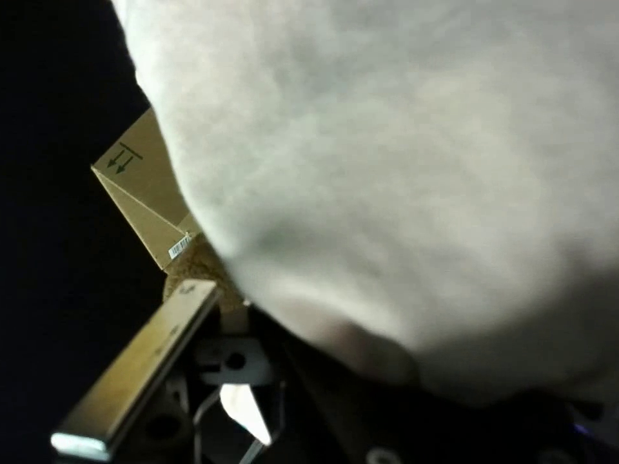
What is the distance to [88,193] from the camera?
1.125 meters

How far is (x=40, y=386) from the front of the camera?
104.8 centimetres

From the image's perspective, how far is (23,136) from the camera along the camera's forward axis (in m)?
1.024

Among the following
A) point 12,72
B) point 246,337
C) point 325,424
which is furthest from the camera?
point 12,72

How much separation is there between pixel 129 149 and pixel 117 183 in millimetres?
49

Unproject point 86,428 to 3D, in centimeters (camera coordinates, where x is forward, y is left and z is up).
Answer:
(7.8, 3.8, -3.4)

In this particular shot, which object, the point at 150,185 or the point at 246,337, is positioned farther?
the point at 150,185

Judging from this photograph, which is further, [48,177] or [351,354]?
[48,177]

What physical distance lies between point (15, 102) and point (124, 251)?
0.424 m

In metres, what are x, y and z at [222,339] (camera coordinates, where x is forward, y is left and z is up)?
(0.107, 0.020, -0.025)

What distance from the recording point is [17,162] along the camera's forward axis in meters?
1.015

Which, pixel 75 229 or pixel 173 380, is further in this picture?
pixel 75 229

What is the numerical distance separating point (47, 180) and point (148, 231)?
0.484 m

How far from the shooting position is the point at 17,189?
1014 mm

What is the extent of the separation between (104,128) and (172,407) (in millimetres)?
1210

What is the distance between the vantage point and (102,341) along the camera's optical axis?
3.789 ft

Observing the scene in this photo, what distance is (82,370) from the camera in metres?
1.117

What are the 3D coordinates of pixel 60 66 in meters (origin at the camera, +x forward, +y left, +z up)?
(1.076, 0.586, 0.390)

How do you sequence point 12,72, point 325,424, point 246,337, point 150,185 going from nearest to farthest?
point 325,424, point 246,337, point 150,185, point 12,72

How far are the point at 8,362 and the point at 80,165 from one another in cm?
47.8

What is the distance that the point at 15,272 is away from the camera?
1009 mm

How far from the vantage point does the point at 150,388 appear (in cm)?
8.9

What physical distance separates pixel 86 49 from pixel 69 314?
64.4 centimetres
